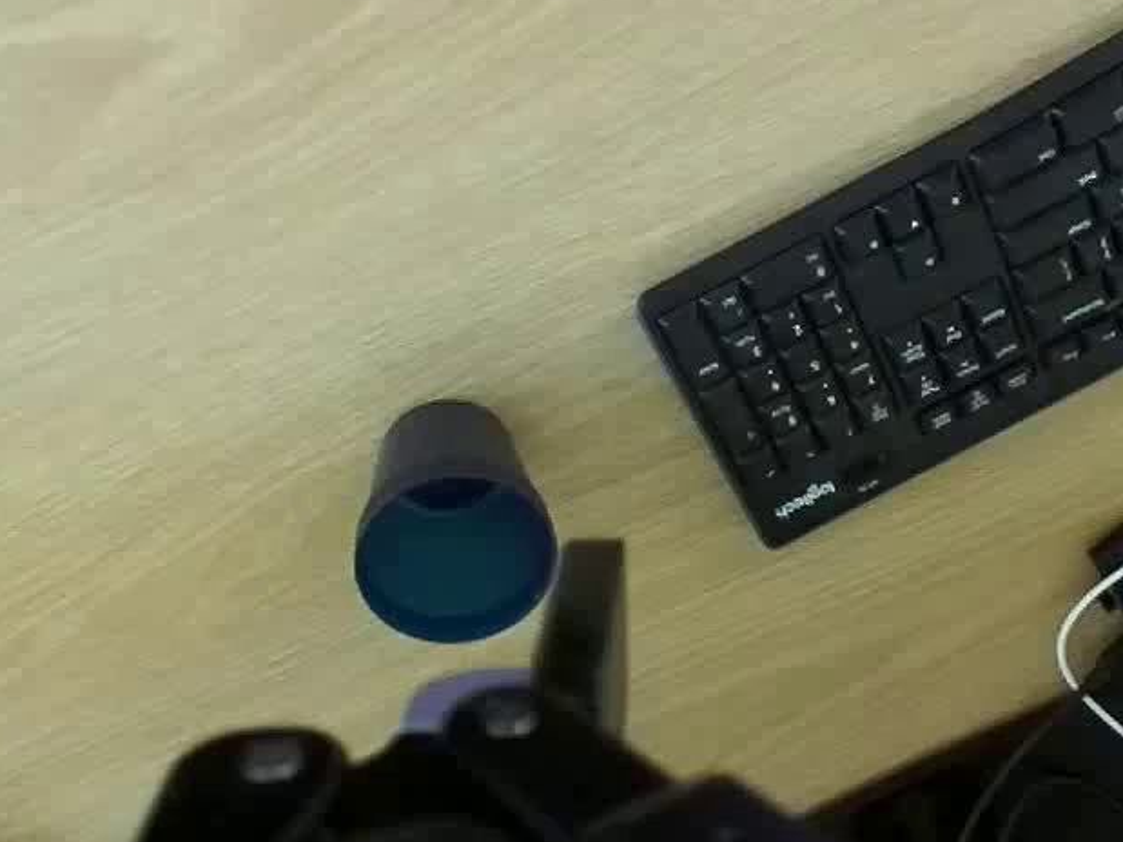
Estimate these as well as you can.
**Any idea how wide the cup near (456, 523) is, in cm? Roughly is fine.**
Best guess: 7 cm.

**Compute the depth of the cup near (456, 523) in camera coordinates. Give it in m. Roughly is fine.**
Roughly 0.52 m from the viewpoint.

